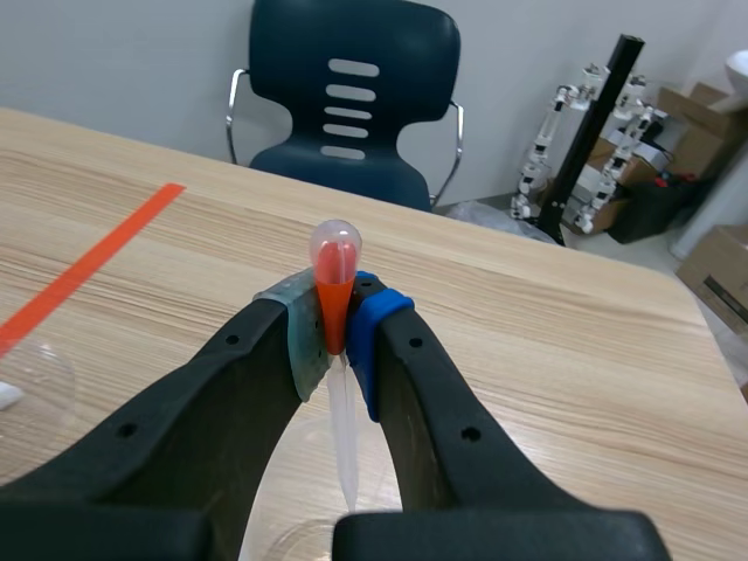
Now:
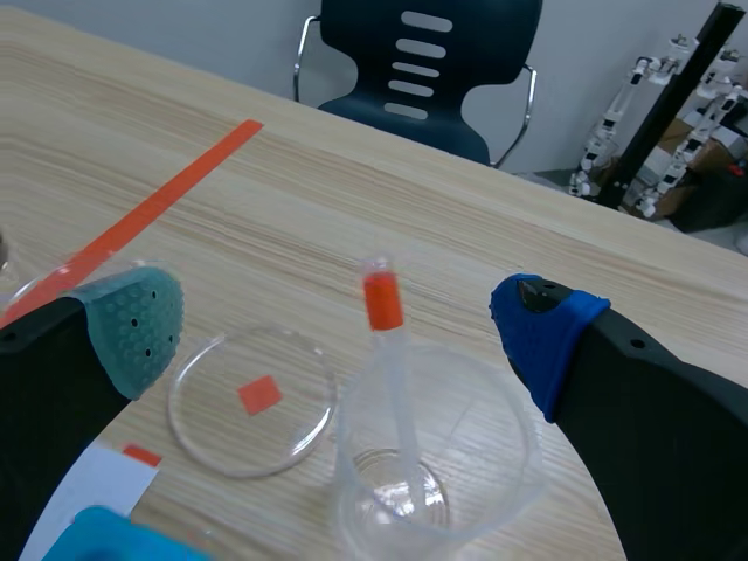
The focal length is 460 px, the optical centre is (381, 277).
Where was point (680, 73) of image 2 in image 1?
[597, 98]
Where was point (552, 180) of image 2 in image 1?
[494, 206]
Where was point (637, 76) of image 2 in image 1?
[559, 103]
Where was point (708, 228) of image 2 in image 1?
[644, 237]
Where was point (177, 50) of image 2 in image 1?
[105, 110]
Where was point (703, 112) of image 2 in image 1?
[623, 131]
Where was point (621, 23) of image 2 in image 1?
[538, 57]
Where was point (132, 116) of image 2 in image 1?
[44, 190]
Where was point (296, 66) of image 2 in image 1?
[228, 118]
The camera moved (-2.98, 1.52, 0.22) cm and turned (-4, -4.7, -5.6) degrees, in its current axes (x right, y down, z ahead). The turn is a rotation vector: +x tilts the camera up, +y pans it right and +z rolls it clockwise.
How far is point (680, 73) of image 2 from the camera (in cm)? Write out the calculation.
Same point in image 1: (597, 98)
Lens distortion: small
Without the rotation = (597, 98) rotated by (4, 4.7, 5.6) degrees = (672, 77)
Disparity in x = 672 − 680 = -8 px, too small to triangulate
Depth ≈ 140.0 cm
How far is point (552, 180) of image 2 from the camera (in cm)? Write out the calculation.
Same point in image 1: (494, 206)
Lens distortion: small
Without the rotation = (494, 206) rotated by (4, 4.7, 5.6) degrees = (545, 184)
Disparity in x = 545 − 552 = -7 px, too small to triangulate
Depth ≈ 178.7 cm
